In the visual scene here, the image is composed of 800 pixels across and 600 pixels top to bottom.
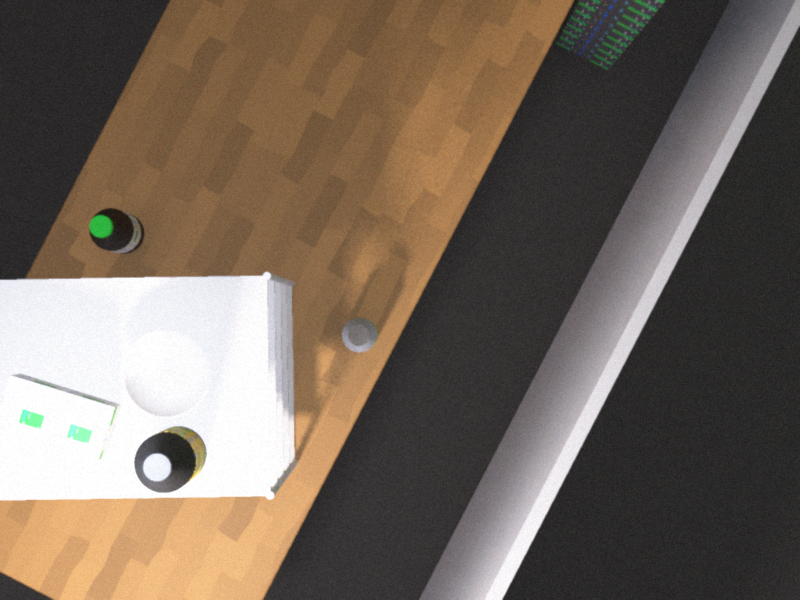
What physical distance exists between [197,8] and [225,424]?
2.644 ft

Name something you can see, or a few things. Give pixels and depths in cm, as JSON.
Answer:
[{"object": "bottle", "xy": [359, 334], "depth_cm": 279.7}]

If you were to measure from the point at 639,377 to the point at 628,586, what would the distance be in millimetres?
394

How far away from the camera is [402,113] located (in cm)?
294.8

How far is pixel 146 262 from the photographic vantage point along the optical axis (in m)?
2.946

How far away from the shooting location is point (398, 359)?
12.365 ft

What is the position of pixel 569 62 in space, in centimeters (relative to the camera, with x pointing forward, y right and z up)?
(377.3, 32.0, 44.9)

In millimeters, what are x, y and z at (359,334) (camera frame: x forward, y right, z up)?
(2797, -57, -48)

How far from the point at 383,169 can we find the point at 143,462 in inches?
33.66

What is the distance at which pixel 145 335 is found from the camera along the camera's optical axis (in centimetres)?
236.8

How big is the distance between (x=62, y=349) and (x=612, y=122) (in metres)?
1.641

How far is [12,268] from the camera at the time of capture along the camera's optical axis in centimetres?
377.1

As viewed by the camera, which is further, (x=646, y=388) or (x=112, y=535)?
(x=646, y=388)

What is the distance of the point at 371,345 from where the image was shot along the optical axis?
9.311ft

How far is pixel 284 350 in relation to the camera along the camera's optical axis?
9.191 ft

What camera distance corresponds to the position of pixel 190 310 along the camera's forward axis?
94.43 inches

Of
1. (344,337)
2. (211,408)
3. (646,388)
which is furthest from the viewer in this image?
(646,388)

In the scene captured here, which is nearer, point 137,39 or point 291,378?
point 291,378
